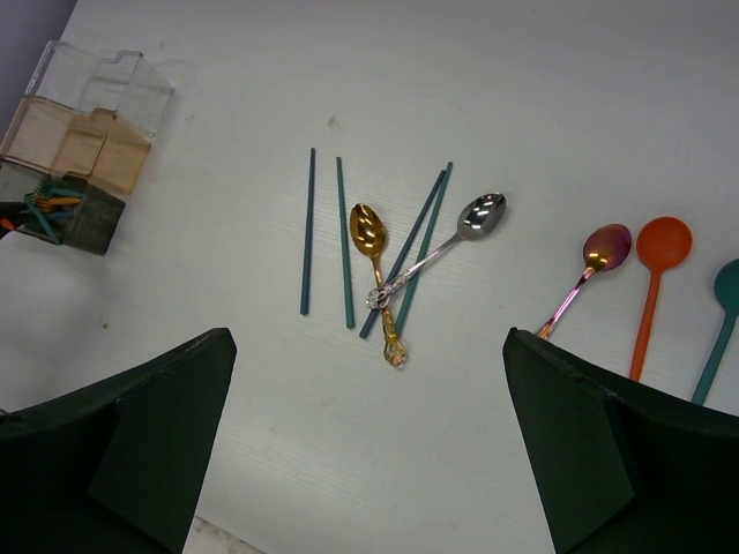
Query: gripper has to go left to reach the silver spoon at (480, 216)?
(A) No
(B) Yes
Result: A
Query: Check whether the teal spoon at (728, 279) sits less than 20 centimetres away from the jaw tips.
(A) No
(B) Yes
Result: A
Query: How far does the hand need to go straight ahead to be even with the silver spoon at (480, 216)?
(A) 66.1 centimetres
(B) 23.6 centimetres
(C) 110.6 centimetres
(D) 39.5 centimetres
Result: B
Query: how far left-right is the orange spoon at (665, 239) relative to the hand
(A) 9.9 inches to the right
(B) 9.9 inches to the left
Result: A
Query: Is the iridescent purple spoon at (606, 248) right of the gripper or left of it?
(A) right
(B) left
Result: A
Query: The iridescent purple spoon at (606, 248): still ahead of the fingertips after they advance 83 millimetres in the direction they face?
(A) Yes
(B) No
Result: A
